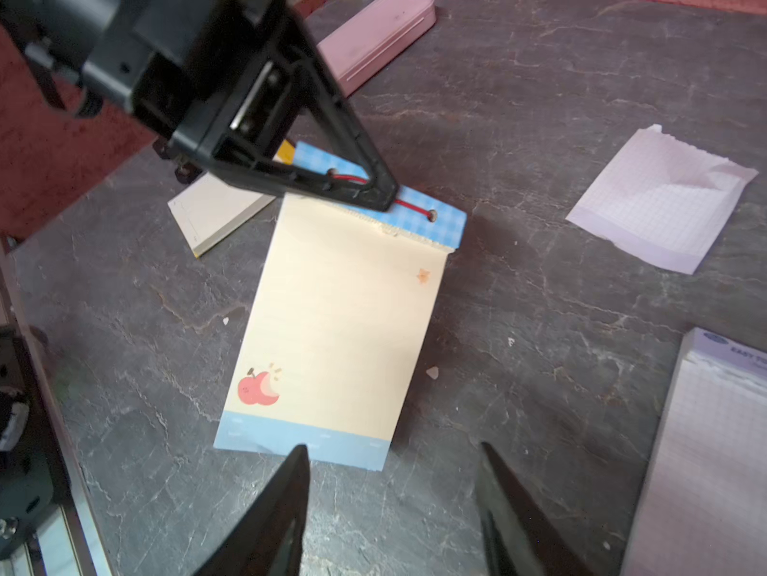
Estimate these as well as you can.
> Give the distance from the end effector fingertips to the lilac grid page at (663, 197). In cm, please. Tell me briefly.
Distance is 28.8 cm.
